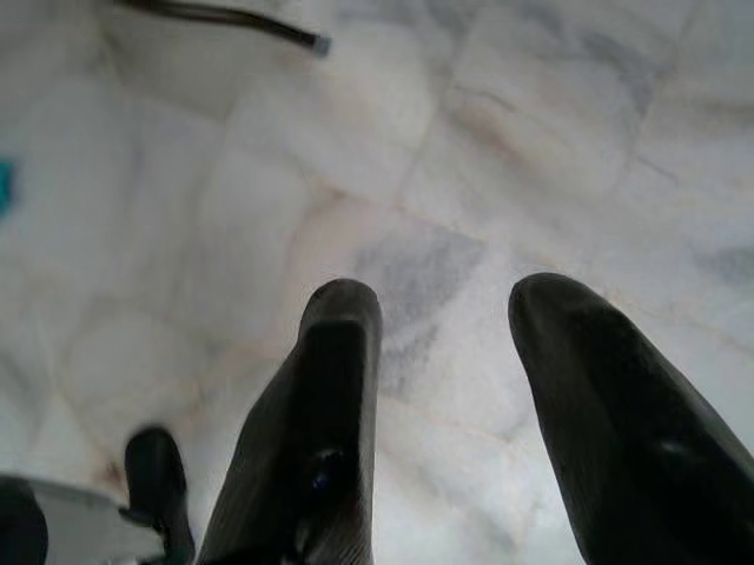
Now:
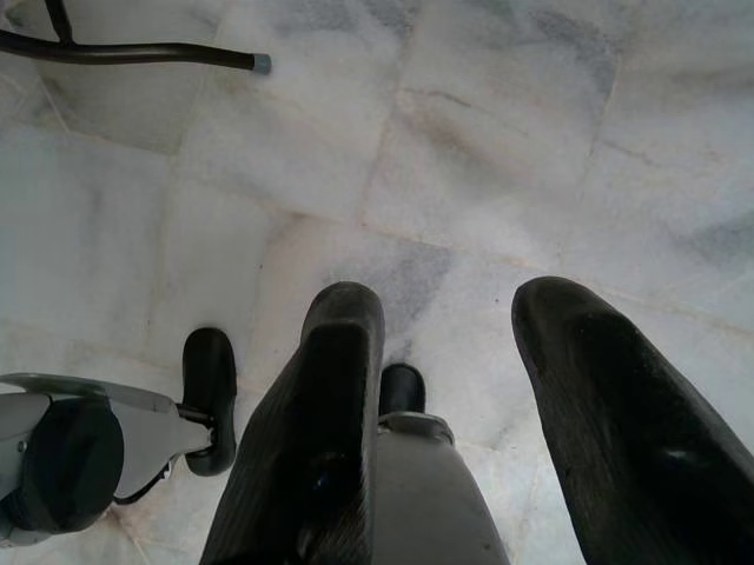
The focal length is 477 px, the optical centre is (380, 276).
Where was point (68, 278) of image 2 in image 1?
[100, 228]
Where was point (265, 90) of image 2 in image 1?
[321, 69]
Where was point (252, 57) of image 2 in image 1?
[312, 37]
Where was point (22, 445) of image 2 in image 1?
moved
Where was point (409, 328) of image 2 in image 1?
[436, 315]
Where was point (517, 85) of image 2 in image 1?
[561, 96]
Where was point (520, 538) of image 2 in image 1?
[524, 534]
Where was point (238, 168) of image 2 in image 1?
[285, 141]
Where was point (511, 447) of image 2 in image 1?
[525, 442]
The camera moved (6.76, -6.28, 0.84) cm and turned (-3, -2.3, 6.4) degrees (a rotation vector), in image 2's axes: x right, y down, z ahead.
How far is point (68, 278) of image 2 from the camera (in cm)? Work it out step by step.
Same point in image 1: (100, 228)
Lens distortion: small
Without the rotation = (100, 228) rotated by (3, 2.3, -6.4) degrees = (119, 234)
Parallax in x = 119 - 68 = 51 px
Pixels from centre = 119 - 380 = -261 px
Depth = (focal length * move right - pixels from centre * move ahead) / parallax = (477 * 6.76 - (-261) * 0.84) / 51 = (3224.52 - (-219.24)) / 51 = 3443.76 / 51 = 67.5 cm
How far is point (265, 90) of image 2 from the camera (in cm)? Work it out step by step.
Same point in image 1: (321, 69)
Lens distortion: small
Without the rotation = (321, 69) rotated by (3, 2.3, -6.4) degrees = (315, 47)
Parallax in x = 315 - 265 = 50 px
Pixels from centre = 315 - 380 = -65 px
Depth = (focal length * move right - pixels from centre * move ahead) / parallax = (477 * 6.76 - (-65) * 0.84) / 50 = (3224.52 - (-54.6)) / 50 = 3279.12 / 50 = 65.6 cm
